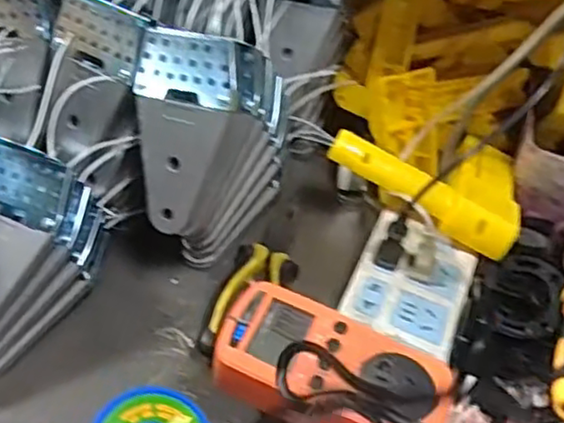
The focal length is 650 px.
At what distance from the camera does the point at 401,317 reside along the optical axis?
45.8 centimetres

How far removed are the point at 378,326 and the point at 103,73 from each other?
0.832ft

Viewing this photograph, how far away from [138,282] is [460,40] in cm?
35.1

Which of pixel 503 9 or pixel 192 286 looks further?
pixel 503 9

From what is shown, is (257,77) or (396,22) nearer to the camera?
(257,77)

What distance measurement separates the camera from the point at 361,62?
595 mm

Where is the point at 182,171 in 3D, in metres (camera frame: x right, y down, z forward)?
(-0.068, -0.028, 0.438)

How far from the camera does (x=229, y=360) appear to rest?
0.371 m

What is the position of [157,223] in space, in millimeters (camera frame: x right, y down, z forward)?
(-87, 8, 452)

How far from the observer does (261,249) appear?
1.675 feet

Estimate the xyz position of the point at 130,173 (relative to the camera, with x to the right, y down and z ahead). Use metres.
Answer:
(-0.115, -0.029, 0.485)

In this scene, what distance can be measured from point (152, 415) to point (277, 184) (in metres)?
0.254

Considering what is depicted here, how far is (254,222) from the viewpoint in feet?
1.783

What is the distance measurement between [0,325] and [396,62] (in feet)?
1.251

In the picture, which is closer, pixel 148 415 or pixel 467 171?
pixel 148 415

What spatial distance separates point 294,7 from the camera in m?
0.531

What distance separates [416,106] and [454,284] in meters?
0.161

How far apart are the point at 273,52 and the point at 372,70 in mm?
97

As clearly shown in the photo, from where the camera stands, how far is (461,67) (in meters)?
0.605

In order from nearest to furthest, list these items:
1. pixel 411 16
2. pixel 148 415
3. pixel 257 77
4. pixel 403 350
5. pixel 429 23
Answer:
pixel 148 415
pixel 403 350
pixel 257 77
pixel 411 16
pixel 429 23

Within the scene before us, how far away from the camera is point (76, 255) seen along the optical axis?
447mm

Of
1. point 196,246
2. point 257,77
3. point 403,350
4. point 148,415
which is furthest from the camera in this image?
point 196,246

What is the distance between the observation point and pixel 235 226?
0.525m
